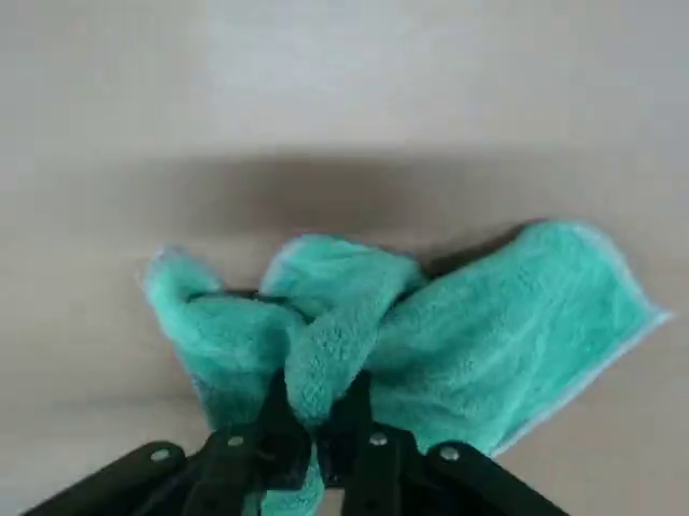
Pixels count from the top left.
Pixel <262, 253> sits 6.3 inches from the camera.
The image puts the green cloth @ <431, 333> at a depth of 5.9 inches.
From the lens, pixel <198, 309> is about 5.9 inches away.
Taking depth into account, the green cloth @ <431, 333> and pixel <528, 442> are 3.6 inches apart.
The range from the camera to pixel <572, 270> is 6.3 inches.
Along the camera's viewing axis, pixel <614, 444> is 7.7 inches out.
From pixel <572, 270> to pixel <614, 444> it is 3.9 inches.
